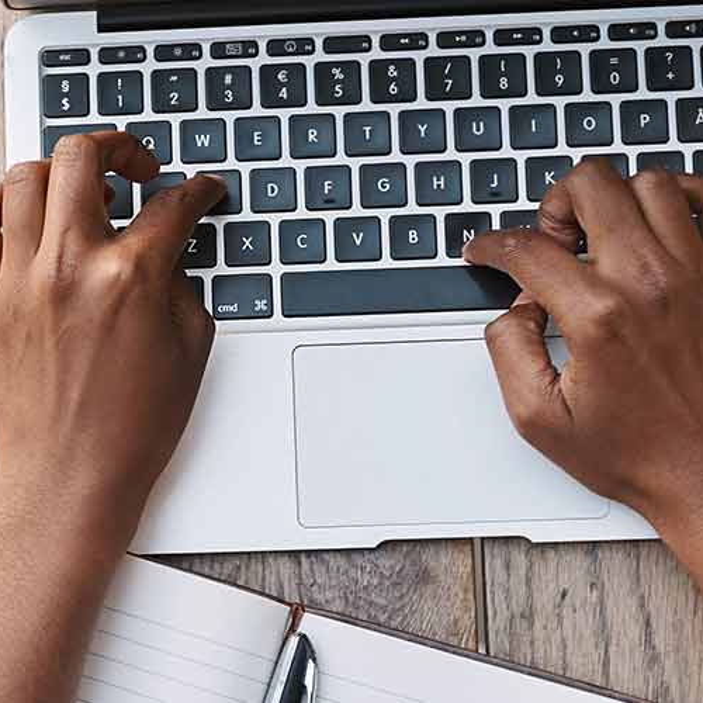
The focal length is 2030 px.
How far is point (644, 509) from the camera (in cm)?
67.6
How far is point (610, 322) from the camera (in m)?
0.665
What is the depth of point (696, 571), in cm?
67.3
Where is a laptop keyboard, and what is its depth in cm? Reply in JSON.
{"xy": [460, 145], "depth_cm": 69.5}
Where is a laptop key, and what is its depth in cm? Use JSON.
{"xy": [397, 291], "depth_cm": 68.8}
